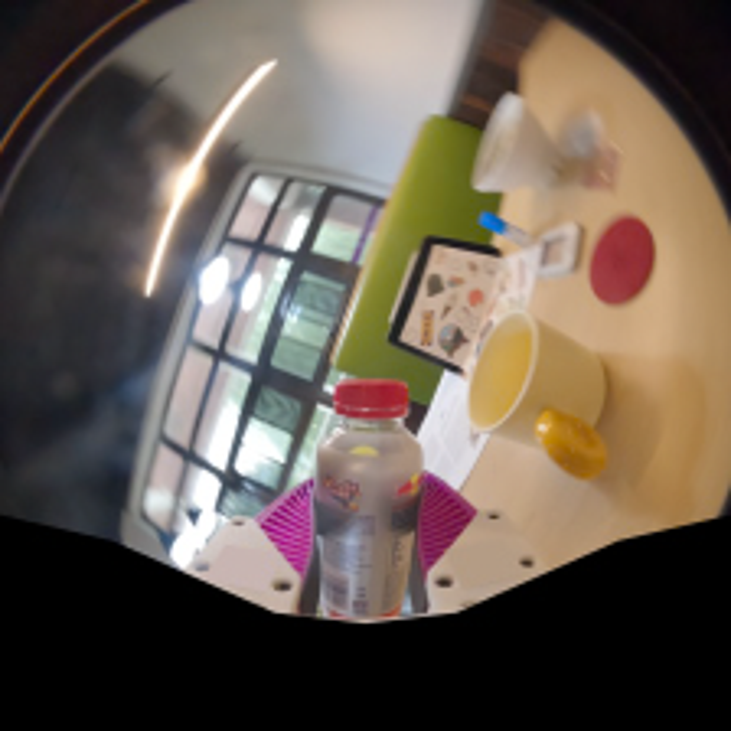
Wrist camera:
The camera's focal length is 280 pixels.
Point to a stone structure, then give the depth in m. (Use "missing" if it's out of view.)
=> missing
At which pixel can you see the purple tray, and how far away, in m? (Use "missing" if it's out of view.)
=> missing
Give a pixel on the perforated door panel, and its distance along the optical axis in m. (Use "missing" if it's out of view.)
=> missing
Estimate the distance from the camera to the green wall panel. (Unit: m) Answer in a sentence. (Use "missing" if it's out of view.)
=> It's 1.00 meters away.
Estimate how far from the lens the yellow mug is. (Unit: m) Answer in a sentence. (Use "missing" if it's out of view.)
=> It's roughly 0.14 meters from the lens.
